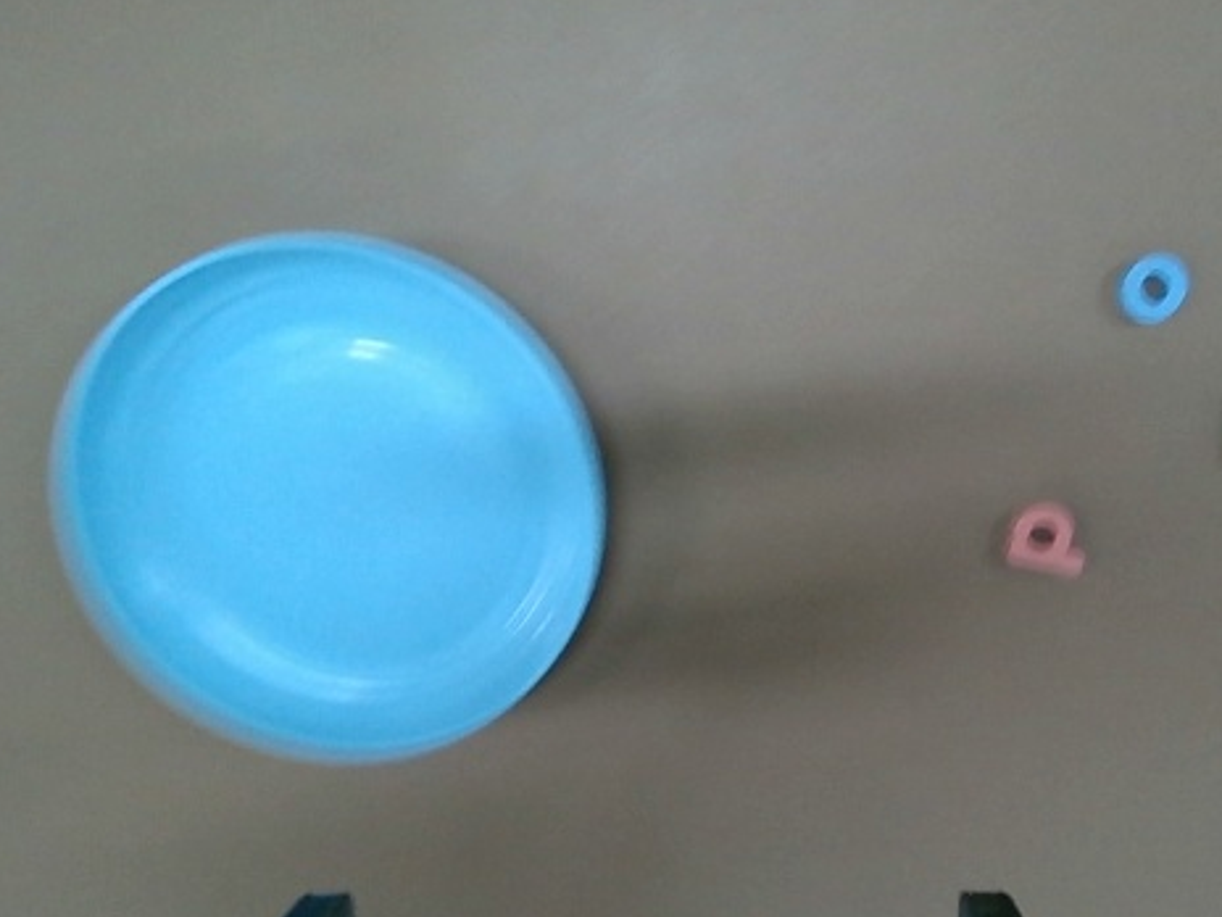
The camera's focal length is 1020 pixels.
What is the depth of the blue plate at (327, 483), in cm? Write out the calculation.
Actual size: about 19.7 cm
Edge pixels: (132, 301), (524, 693)
Size in the image = sqrt((524 - 132)^2 + (693 - 301)^2) = 554 px
Distance from the camera = focal length * actual size / size in the image = 1020 * 19.7 / 554 = 36.3 cm
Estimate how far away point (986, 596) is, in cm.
42.0
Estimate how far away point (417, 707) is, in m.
0.404
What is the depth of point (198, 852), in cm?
43.0
